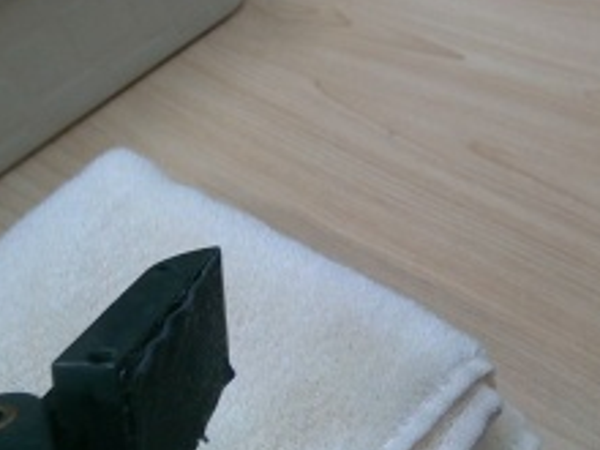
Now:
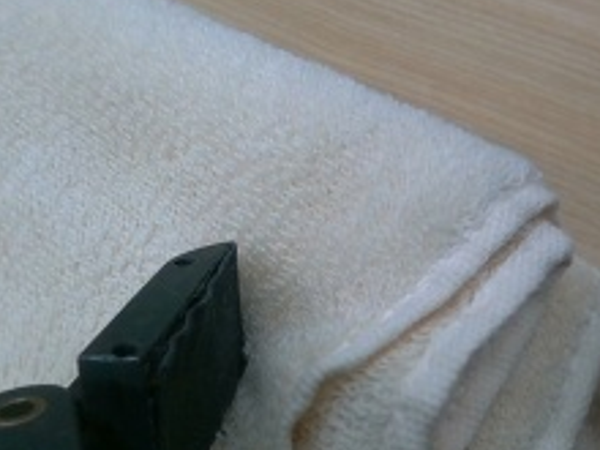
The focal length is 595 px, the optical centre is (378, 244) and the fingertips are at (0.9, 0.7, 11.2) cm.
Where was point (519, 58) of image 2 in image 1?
[480, 242]
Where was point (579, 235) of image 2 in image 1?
[515, 383]
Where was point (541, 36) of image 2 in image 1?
[496, 226]
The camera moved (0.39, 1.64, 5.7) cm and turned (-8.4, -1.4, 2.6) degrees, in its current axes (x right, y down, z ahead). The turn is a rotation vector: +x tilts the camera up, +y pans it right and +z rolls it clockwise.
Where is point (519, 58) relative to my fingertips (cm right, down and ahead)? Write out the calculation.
Same point in image 1: (480, 242)
Lens distortion: small
With the camera's turn undone = (480, 242) rotated by (8.4, 1.4, -2.6) degrees = (494, 149)
Disparity in y = 149 - 58 = 91 px
Pixels from centre = 149 - 244 = -95 px
Depth = (focal length * move down - pixels from centre * move ahead) / disparity = (595 * 1.64 - (-95) * 5.7) / 91 = (975.8 - (-541.5)) / 91 = 1517.3 / 91 = 16.7 cm
Right of the camera = (x - centre x) * depth / focal length = (519 - 378) * 16.7 / 595 = 4.0 cm
Down from the camera = (y - centre y) * depth / focal length = (58 - 244) * 16.7 / 595 = -5.2 cm
From the fingertips = (right, down, depth) - fingertips = (4.0, -5.2, 16.7) - (0.9, 0.7, 11.2) = (3.1, -5.9, 5.5) cm
Is that point where the fingertips would close? no
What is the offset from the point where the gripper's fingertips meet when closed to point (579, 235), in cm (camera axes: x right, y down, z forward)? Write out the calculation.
Same point in image 1: (515, 383)
Lens distortion: small
With the camera's turn undone = (515, 383) rotated by (8.4, 1.4, -2.6) degrees = (531, 287)
Disparity in y = 287 - 235 = 52 px
Pixels from centre = 287 - 244 = 43 px
Depth = (focal length * move down - pixels from centre * move ahead) / disparity = (595 * 1.64 - 43 * 5.7) / 52 = (975.8 - 245.1) / 52 = 730.7 / 52 = 14.1 cm
Right of the camera = (x - centre x) * depth / focal length = (579 - 378) * 14.1 / 595 = 4.8 cm
Down from the camera = (y - centre y) * depth / focal length = (235 - 244) * 14.1 / 595 = -0.2 cm
From the fingertips = (right, down, depth) - fingertips = (4.8, -0.2, 14.1) - (0.9, 0.7, 11.2) = (3.9, -0.9, 2.9) cm
Is that point where the fingertips would close? no
